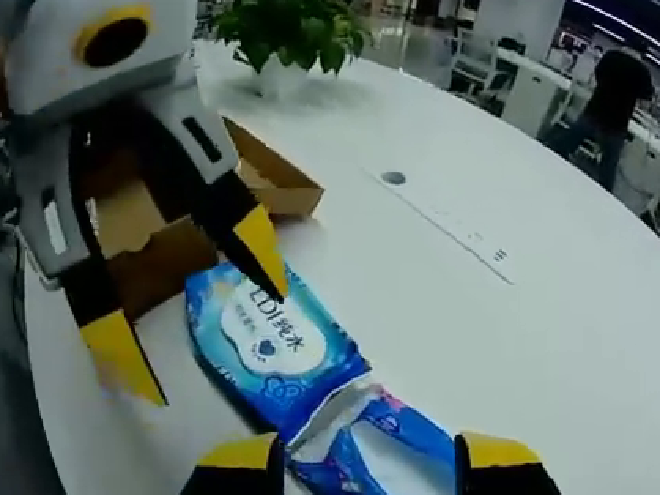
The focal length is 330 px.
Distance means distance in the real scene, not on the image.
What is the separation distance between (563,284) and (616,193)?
257.1 centimetres

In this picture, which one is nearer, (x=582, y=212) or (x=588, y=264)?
(x=588, y=264)

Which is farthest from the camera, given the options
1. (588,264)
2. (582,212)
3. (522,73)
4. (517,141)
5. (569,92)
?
(522,73)

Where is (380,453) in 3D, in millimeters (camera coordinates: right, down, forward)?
(32, 141, 195)

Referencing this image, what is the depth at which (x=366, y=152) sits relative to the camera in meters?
0.597

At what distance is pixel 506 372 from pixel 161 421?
0.352 metres

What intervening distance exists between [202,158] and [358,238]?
30.4cm

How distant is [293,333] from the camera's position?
0.928 ft

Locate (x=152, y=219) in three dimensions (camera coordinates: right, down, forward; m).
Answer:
(-0.258, -0.047, 0.432)

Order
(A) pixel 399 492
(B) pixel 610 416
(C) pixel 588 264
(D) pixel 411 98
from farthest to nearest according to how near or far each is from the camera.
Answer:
(D) pixel 411 98 → (C) pixel 588 264 → (B) pixel 610 416 → (A) pixel 399 492

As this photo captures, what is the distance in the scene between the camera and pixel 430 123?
73.9 centimetres

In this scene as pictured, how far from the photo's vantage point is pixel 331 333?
28.5 cm

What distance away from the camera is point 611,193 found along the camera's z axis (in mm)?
1953

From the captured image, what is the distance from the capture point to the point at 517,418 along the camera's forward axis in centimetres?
26.1

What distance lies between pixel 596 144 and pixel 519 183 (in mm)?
2319

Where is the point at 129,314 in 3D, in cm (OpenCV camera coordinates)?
(-22.0, 6.4, 31.0)

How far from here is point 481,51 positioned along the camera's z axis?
8.545 feet

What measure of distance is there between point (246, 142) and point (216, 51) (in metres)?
1.142

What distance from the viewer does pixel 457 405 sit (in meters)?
0.273

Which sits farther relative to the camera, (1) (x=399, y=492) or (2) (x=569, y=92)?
(2) (x=569, y=92)

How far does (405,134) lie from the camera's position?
2.207ft

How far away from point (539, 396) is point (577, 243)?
34.1cm
